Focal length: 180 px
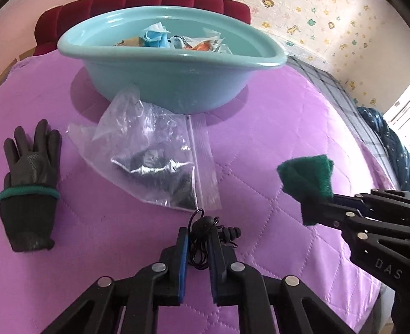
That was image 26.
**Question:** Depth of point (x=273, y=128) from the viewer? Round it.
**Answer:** 22 cm.

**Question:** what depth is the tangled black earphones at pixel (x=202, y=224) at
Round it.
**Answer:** 11 cm.

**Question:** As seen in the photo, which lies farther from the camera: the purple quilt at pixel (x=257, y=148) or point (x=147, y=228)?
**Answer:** The purple quilt at pixel (x=257, y=148).

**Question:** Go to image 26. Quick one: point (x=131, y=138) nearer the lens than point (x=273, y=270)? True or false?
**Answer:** True.

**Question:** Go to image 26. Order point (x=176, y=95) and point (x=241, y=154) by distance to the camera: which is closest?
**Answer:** Point (x=176, y=95).

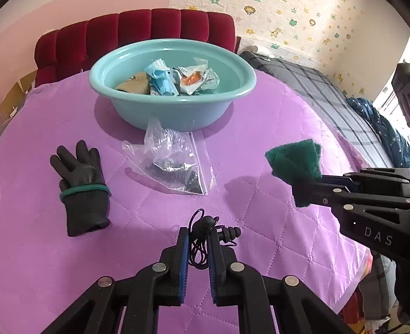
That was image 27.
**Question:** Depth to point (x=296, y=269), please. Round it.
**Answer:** 18 cm.

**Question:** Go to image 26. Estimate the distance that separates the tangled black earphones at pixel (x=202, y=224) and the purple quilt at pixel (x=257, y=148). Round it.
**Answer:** 12 cm.

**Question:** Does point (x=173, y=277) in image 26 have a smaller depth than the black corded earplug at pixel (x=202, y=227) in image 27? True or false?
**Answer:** True.

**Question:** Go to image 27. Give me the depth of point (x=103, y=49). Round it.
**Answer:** 70 cm.

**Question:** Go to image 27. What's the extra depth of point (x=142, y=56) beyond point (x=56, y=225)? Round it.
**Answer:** 15 cm.

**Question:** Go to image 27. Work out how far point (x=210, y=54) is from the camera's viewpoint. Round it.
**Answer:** 33 cm.

